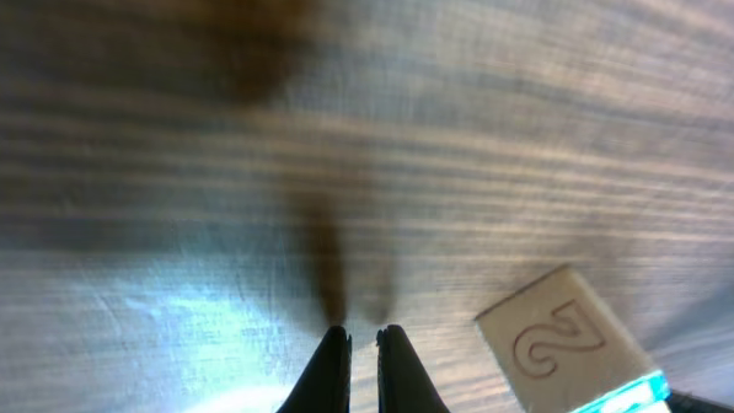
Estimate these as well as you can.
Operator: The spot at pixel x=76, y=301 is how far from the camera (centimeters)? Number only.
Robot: 6.9
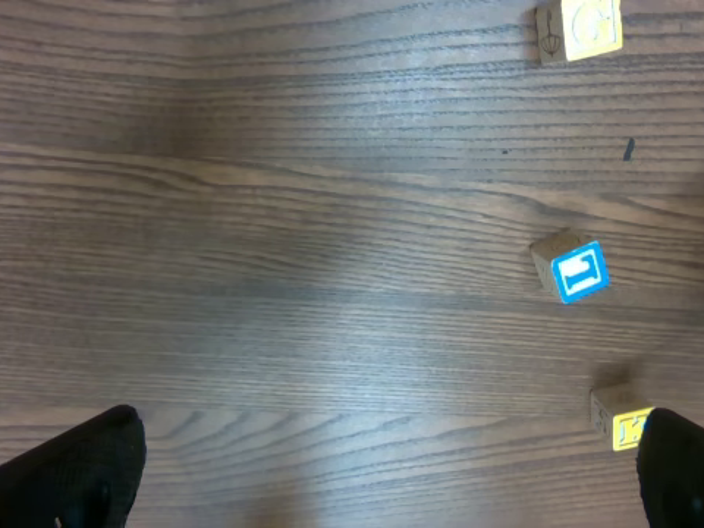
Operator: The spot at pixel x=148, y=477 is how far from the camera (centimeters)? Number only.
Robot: 33.1
